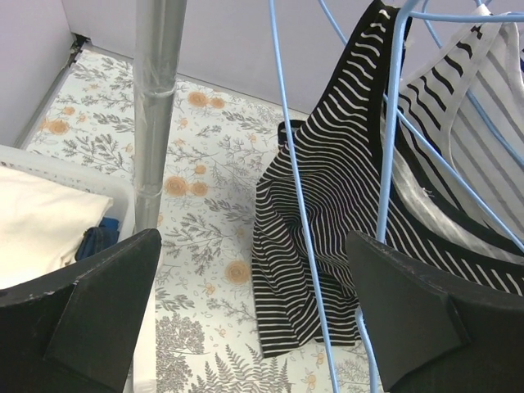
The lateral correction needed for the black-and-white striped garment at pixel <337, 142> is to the right.
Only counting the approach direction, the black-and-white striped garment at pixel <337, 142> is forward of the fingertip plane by 184 mm.
